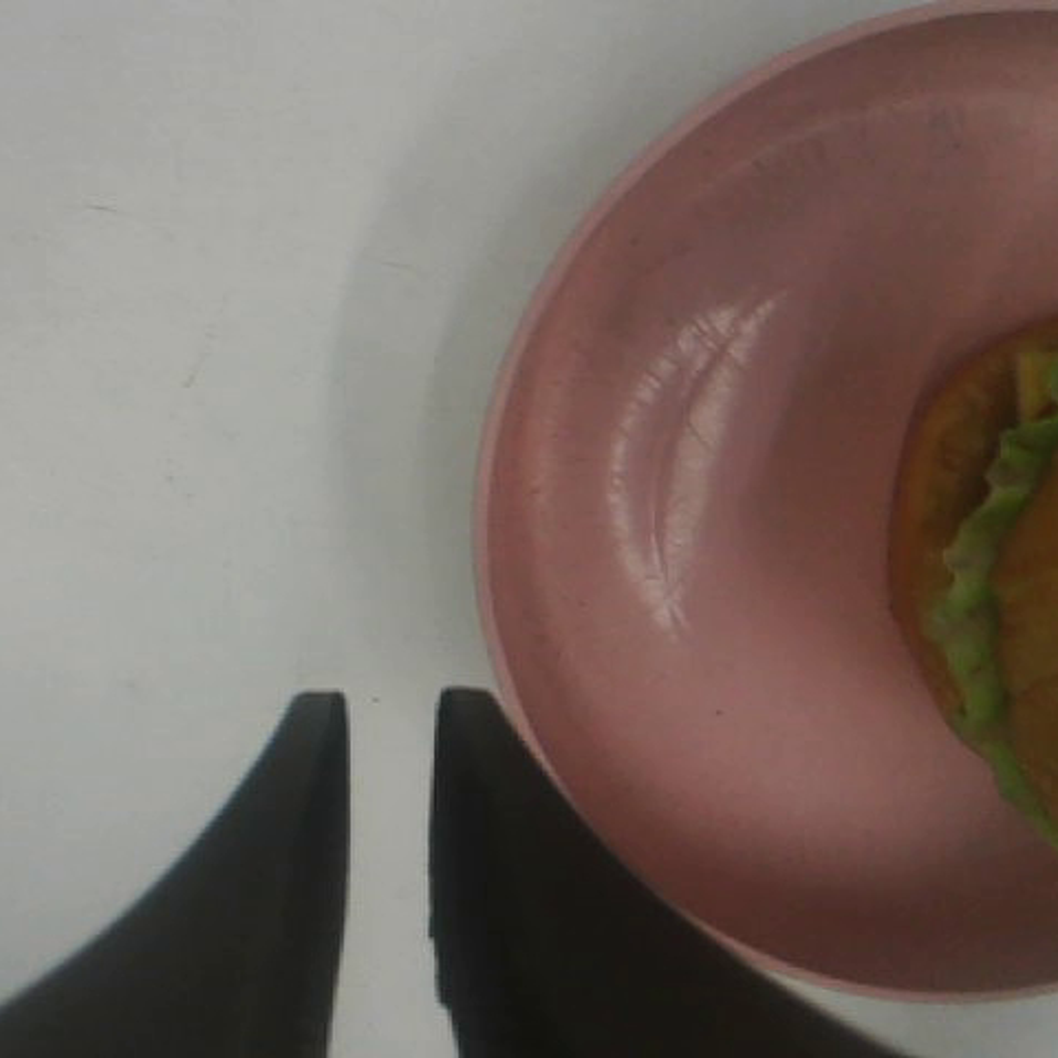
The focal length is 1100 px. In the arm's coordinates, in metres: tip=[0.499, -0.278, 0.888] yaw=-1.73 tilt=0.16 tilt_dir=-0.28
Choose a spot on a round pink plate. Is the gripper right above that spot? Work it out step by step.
Round pink plate: pixel (710, 510)
Where the gripper would land: (358, 497)
Gap right in the picture: about 0.082 m
Gap up in the picture: about -0.002 m
Picture right, in the arm's axes = (cos(yaw), sin(yaw)) = (cos(-1.73), sin(-1.73)) = (-0.159, -0.987)
Picture up, in the arm's axes = (-sin(yaw), cos(yaw)) = (0.987, -0.159)
Move = gap right * picture right + gap up * picture up = 0.082 * (-0.159, -0.987) + (-0.002) * (0.987, -0.159) = (-0.015, -0.081) m
Target = tip + move = (0.499, -0.278) + (-0.015, -0.081) = (0.484, -0.359) m
Distance to move = sqrt((-0.015)^2 + (-0.081)^2) = 0.082 m
Lined up (within 0.02 m)? 0.082 >= 0.02, so no
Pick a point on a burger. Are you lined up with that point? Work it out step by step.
Burger: pixel (1021, 571)
Where the gripper would land: (358, 497)
Gap right in the picture: about 0.114 m
Gap up in the picture: about 0.003 m
Picture right, in the arm's axes = (cos(yaw), sin(yaw)) = (cos(-1.73), sin(-1.73)) = (-0.159, -0.987)
Picture up, in the arm's axes = (-sin(yaw), cos(yaw)) = (0.987, -0.159)
Move = gap right * picture right + gap up * picture up = 0.114 * (-0.159, -0.987) + 0.003 * (0.987, -0.159) = (-0.015, -0.113) m
Target = tip + move = (0.499, -0.278) + (-0.015, -0.113) = (0.484, -0.391) m
Distance to move = sqrt((-0.015)^2 + (-0.113)^2) = 0.114 m
Lined up (within 0.02 m)? 0.114 >= 0.02, so no
